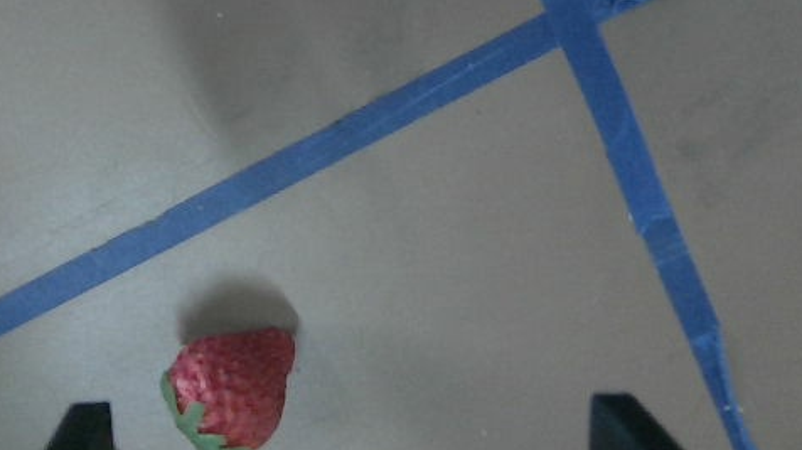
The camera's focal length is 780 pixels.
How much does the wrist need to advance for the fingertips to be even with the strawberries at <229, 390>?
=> 30 mm.
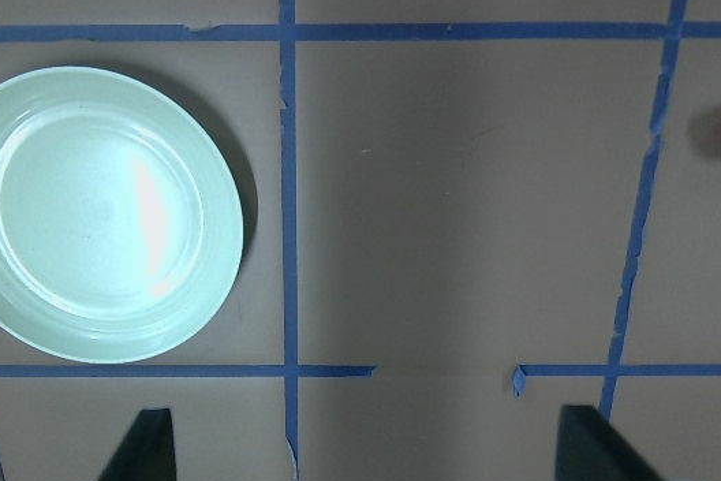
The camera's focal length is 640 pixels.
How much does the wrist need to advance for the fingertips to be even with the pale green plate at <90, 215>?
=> 275 mm.
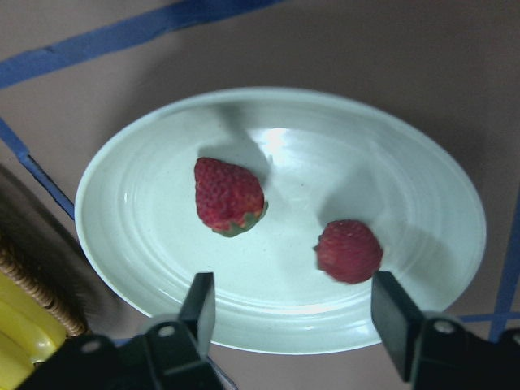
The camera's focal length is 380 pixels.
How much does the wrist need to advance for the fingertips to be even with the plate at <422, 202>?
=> 22 mm.
